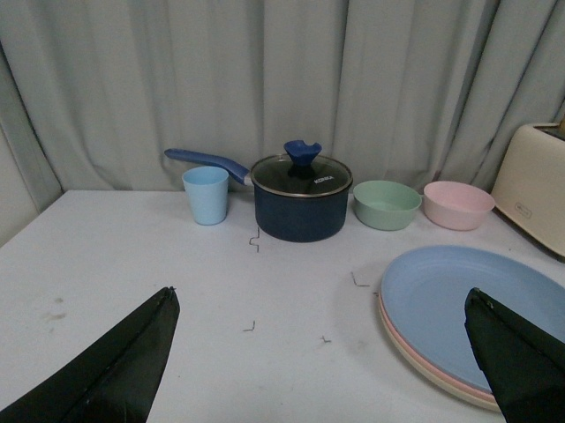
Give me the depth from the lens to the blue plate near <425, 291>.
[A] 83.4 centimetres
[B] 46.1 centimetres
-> [B] 46.1 centimetres
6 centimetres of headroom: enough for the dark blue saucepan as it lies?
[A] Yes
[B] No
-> [B] No
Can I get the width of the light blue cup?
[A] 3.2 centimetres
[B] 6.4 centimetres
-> [B] 6.4 centimetres
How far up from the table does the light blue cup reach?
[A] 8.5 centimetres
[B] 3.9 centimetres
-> [A] 8.5 centimetres
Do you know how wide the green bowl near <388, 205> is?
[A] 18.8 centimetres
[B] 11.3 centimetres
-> [B] 11.3 centimetres
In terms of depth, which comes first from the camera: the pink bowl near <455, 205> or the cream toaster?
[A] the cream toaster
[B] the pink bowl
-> [A] the cream toaster
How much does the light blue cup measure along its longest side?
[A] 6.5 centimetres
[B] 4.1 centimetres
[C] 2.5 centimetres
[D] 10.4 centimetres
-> [D] 10.4 centimetres
